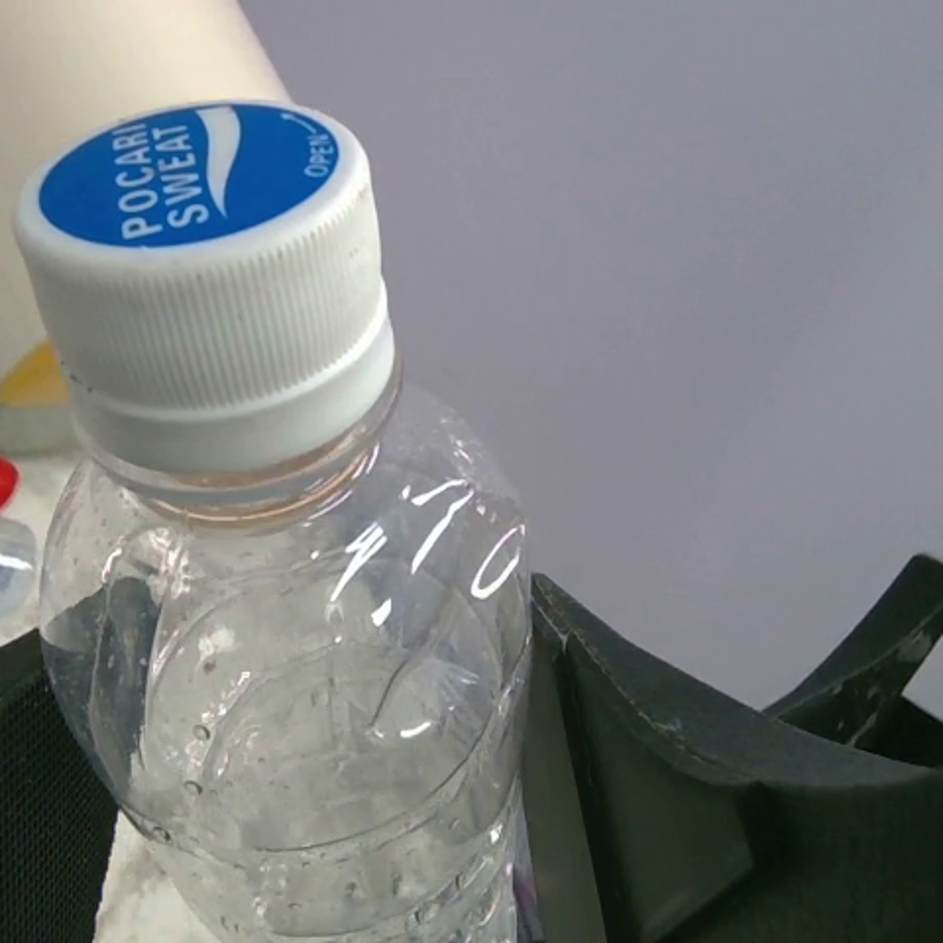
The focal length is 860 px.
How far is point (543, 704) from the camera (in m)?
0.114
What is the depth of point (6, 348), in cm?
39.7
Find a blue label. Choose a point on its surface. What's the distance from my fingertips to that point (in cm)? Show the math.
Where the fingertips would meet: pixel (325, 588), depth ≈ 14.9 cm
Blue label: pixel (189, 175), depth ≈ 7.9 cm
Forward = object depth − fingertip depth = 7.9 − 14.9 = -7.0 cm
Right of the fingertips ≈ -0.9 cm
Down from the fingertips ≈ -4.7 cm
Distance = √(forward² + right² + down²) = √((-7.0)² + (-0.9)² + (-4.7)²) = 8.5 cm
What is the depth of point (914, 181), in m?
0.615
